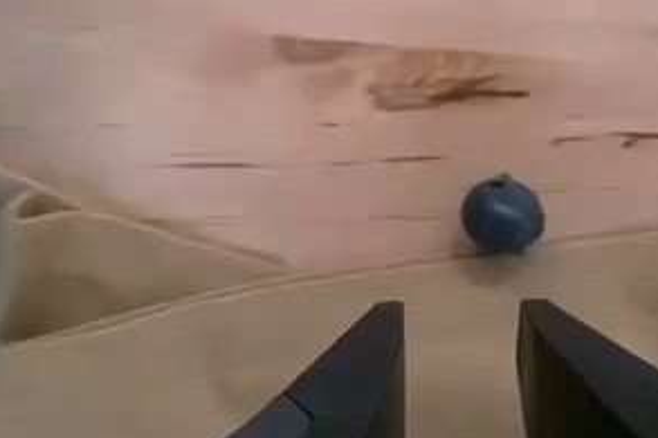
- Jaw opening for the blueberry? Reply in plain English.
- The blueberry: about 0.6 inches.
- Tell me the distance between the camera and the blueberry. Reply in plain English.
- 5.4 inches.
